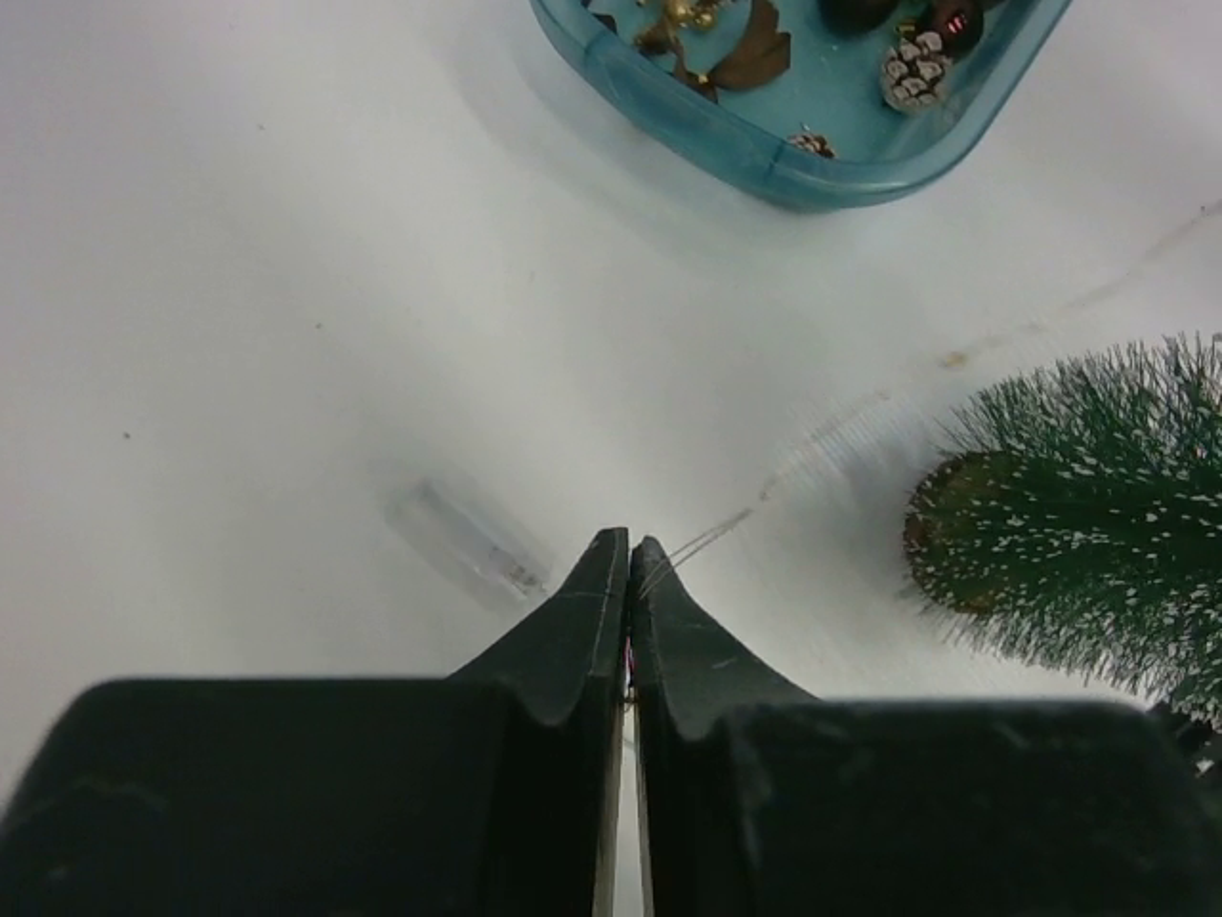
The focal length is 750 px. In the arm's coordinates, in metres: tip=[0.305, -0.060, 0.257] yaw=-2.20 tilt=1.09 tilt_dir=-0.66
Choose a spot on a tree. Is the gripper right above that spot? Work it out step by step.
Tree: pixel (1062, 526)
Going straight down, the gripper lands at: (609, 597)
Offset right in the picture ~ 0.161 m
Offset up in the picture ~ 0.021 m
Picture right, in the arm's axes = (cos(yaw), sin(yaw)) = (cos(-2.20), sin(-2.20)) = (-0.589, -0.808)
Picture up, in the arm's axes = (-sin(yaw), cos(yaw)) = (0.808, -0.589)
Move = offset right * picture right + offset up * picture up = 0.161 * (-0.589, -0.808) + 0.021 * (0.808, -0.589) = (-0.078, -0.142) m
Target = tip + move = (0.305, -0.060) + (-0.078, -0.142) = (0.227, -0.202) m
Distance to move = sqrt((-0.078)**2 + (-0.142)**2) = 0.162 m
Lined up (within 0.02 m)? 0.162 >= 0.02, so no
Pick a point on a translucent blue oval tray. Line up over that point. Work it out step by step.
Translucent blue oval tray: pixel (669, 113)
Going straight down, the gripper lands at: (609, 597)
Offset right in the picture ~ 0.027 m
Offset up in the picture ~ 0.221 m
Picture right, in the arm's axes = (cos(yaw), sin(yaw)) = (cos(-2.20), sin(-2.20)) = (-0.589, -0.808)
Picture up, in the arm's axes = (-sin(yaw), cos(yaw)) = (0.808, -0.589)
Move = offset right * picture right + offset up * picture up = 0.027 * (-0.589, -0.808) + 0.221 * (0.808, -0.589) = (0.163, -0.152) m
Target = tip + move = (0.305, -0.060) + (0.163, -0.152) = (0.468, -0.212) m
Distance to move = sqrt(0.163**2 + (-0.152)**2) = 0.223 m
Lined up before the move (within 0.02 m)? 0.223 >= 0.02, so no
